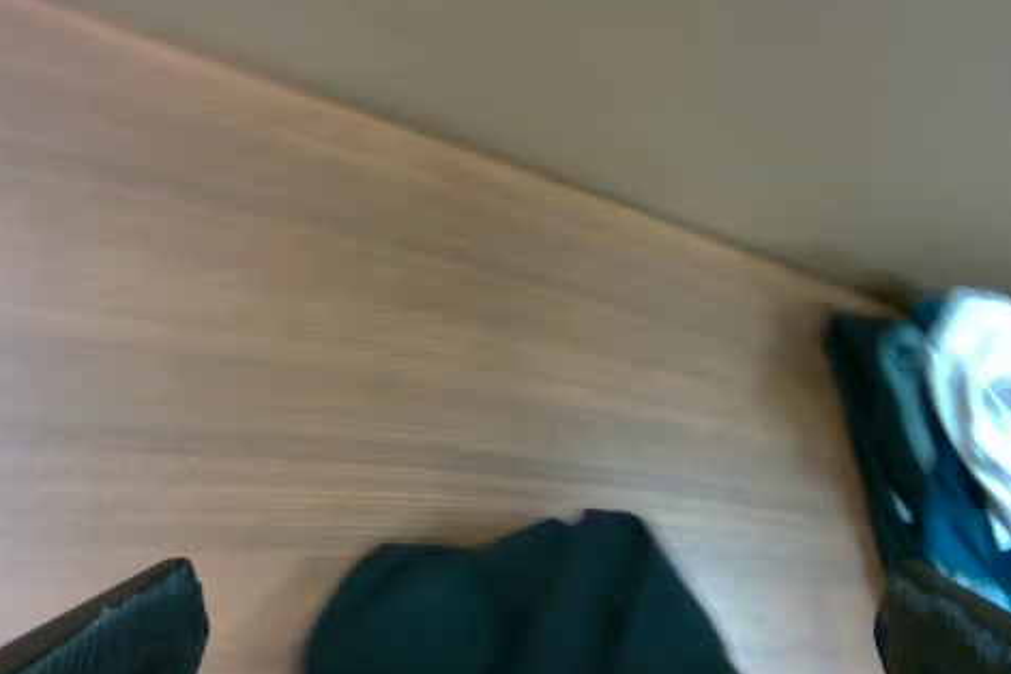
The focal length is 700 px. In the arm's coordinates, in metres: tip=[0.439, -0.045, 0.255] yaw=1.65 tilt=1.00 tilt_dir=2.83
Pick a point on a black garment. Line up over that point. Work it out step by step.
Black garment: at (541, 632)
Going straight down, the gripper lands at: (228, 643)
Gap right in the image ≈ 0.124 m
Gap up in the image ≈ 0.006 m
Image right, in the arm's axes = (cos(yaw), sin(yaw)) = (cos(1.65), sin(1.65)) = (-0.079, 0.997)
Image up, in the arm's axes = (-sin(yaw), cos(yaw)) = (-0.997, -0.079)
Move = gap right × image right + gap up × image up = 0.124 × (-0.079, 0.997) + 0.006 × (-0.997, -0.079) = (-0.016, 0.123) m
Target = tip + move = (0.439, -0.045) + (-0.016, 0.123) = (0.423, 0.078) m
Distance to move = √((-0.016)² + 0.123²) = 0.124 m
Lined up to begin with (within 0.02 m)? 0.124 ≥ 0.02, so no
